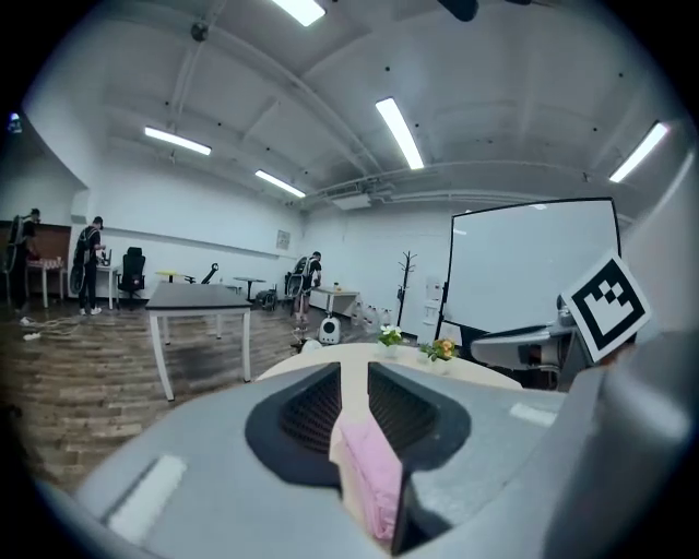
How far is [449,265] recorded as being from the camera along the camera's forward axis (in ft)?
4.051

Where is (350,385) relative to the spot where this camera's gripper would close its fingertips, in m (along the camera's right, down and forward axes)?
(-0.013, 0.275, 0.361)

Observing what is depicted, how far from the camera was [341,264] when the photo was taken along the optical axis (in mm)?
4271

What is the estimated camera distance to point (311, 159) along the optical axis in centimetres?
297.2

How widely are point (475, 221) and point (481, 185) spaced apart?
8.344 feet

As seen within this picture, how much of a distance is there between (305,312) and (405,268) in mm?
2291

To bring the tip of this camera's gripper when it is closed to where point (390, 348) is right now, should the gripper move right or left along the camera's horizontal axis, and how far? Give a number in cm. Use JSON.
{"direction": "right", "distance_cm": 16.0}

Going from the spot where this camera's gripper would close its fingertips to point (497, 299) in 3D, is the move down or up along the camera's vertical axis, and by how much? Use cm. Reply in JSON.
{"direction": "down", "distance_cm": 6.3}

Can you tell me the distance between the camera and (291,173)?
3195mm

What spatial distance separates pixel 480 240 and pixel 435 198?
2.118 metres

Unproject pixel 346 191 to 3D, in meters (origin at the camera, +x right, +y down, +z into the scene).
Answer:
(-0.109, -1.983, 3.339)

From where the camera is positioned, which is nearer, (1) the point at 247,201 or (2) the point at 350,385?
(2) the point at 350,385

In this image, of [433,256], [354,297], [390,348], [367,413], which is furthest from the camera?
[354,297]

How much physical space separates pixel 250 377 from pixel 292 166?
4008 mm

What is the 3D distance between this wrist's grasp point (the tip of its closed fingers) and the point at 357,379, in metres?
0.488

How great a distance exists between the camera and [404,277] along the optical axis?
3.191 meters

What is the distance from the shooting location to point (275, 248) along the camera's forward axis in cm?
461.2

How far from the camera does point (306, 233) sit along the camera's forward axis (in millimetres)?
5239

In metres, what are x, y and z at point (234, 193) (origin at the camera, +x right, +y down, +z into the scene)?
(-2.962, -2.236, 3.355)

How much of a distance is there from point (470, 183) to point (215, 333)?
5150mm

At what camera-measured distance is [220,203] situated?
3.136m

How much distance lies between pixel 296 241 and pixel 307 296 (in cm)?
259.3

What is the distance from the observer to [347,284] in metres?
4.099

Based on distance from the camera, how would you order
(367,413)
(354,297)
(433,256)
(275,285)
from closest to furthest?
1. (367,413)
2. (433,256)
3. (354,297)
4. (275,285)

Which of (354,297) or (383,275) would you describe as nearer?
(383,275)

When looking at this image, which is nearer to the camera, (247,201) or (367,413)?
(367,413)

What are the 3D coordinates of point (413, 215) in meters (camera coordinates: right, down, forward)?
(1.324, -1.433, 3.286)
